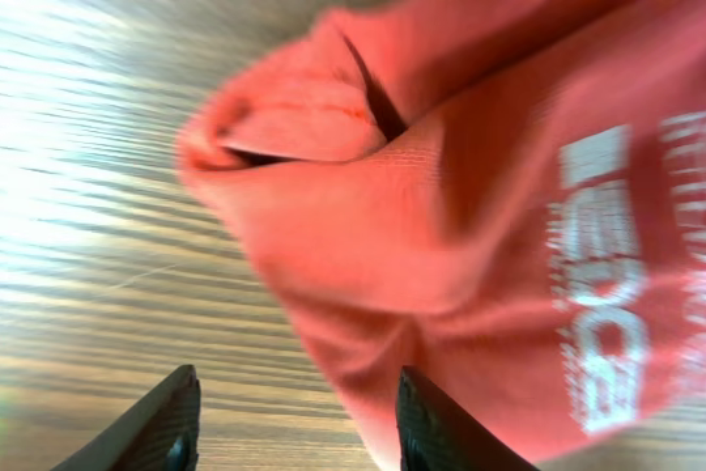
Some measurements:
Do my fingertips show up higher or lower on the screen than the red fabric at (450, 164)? lower
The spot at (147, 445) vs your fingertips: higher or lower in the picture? lower
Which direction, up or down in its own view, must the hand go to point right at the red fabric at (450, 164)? up
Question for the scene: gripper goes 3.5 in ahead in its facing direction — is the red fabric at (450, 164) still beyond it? nope
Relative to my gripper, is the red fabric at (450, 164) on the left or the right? right
